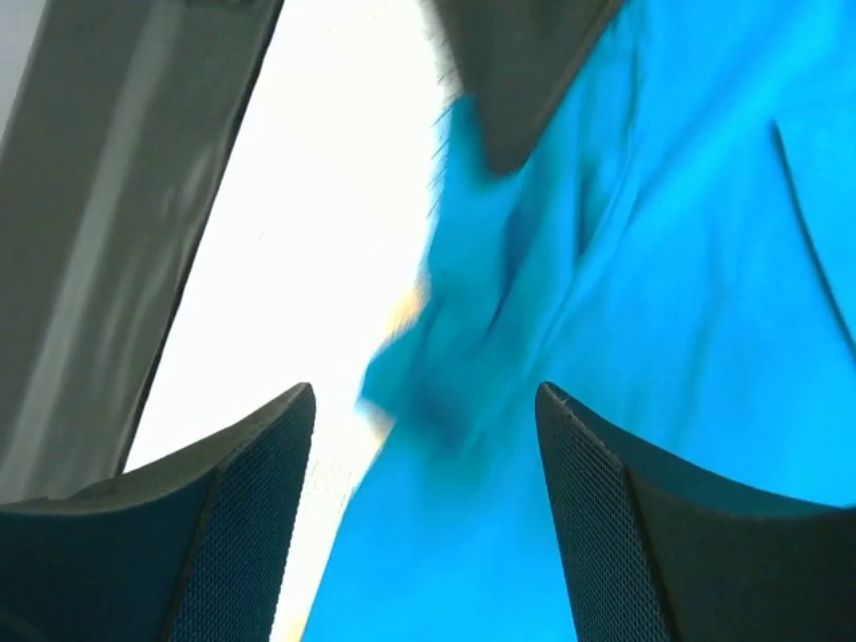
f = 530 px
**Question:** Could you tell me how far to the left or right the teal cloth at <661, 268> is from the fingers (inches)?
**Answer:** 3.6 to the right

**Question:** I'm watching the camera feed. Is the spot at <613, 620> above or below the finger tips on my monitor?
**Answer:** below

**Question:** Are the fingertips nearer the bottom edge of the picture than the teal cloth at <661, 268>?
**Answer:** yes

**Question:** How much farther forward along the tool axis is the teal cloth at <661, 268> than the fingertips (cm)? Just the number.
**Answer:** 6.5

